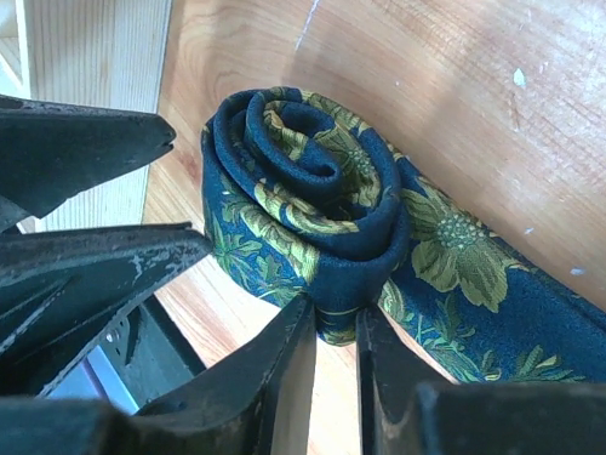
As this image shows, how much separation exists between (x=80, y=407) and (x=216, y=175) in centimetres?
10.8

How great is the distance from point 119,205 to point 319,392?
14.5 cm

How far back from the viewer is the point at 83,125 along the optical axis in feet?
0.531

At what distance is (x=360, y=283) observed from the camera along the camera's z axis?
12.5 cm

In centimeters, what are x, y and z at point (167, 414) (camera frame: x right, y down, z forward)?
(-1.8, 2.5, 7.0)

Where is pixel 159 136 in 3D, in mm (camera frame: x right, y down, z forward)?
(-46, -29, 175)

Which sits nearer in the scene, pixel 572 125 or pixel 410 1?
pixel 572 125

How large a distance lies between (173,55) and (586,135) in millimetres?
171

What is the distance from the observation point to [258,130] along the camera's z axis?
5.28 inches

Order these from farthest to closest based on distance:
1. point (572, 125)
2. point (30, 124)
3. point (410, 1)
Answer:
1. point (30, 124)
2. point (410, 1)
3. point (572, 125)

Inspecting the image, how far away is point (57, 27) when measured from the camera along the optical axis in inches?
7.60

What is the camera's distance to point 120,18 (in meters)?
0.206

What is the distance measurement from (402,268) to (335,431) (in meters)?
0.113

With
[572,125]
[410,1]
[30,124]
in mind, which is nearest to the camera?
[572,125]

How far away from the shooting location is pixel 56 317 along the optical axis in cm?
15.0

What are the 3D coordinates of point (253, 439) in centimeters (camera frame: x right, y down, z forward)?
(-0.6, 2.7, 6.7)

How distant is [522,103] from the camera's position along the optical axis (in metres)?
0.117

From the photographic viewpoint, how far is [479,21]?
11.9 cm

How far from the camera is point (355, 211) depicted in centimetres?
12.9

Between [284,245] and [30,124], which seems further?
[30,124]

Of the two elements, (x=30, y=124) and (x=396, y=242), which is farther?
(x=30, y=124)
